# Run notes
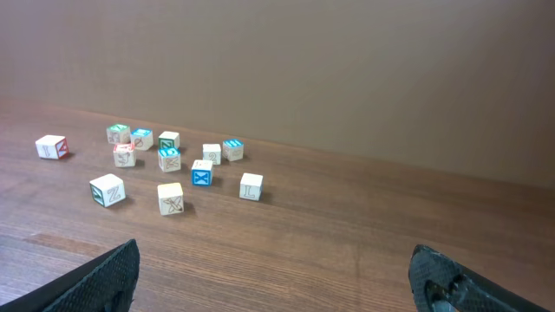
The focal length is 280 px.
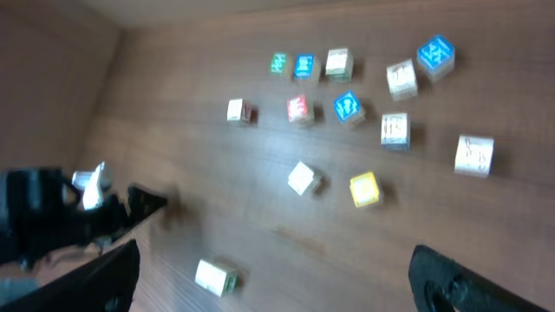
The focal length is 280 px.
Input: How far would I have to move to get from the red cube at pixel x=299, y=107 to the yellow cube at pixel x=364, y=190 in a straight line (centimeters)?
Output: 15.6 cm
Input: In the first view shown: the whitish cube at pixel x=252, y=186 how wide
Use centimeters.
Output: 3.3 cm
